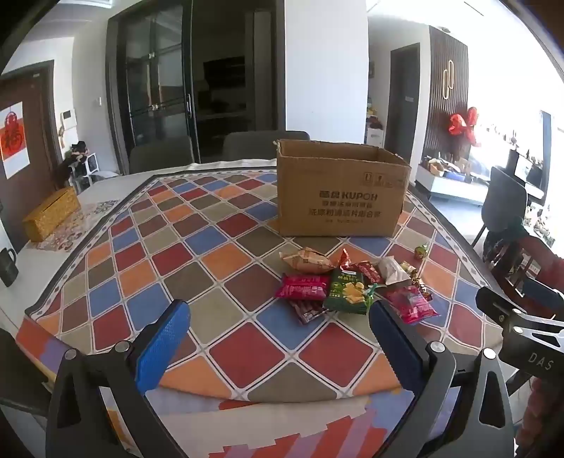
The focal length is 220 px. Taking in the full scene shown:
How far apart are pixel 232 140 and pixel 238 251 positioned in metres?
0.627

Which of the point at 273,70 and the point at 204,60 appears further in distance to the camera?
the point at 204,60

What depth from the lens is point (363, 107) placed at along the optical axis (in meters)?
1.263

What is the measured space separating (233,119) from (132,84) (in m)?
1.942

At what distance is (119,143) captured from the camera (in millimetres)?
1405

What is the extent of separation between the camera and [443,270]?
0.311m

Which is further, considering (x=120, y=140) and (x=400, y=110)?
(x=400, y=110)

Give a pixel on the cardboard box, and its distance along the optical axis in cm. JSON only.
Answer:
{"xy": [338, 197], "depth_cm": 34.0}

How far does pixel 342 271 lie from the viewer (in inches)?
11.46

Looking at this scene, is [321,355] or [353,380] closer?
[353,380]

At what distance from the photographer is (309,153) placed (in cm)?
43.0

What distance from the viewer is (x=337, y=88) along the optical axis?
119.1cm

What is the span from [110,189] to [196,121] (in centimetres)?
105.1

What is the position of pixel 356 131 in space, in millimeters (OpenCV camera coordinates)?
(569, -794, 1379)

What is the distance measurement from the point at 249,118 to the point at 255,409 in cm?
184.3

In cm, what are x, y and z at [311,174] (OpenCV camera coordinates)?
(4.9, -10.0, 31.8)

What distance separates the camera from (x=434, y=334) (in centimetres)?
21.0

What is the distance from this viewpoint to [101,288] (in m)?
0.281
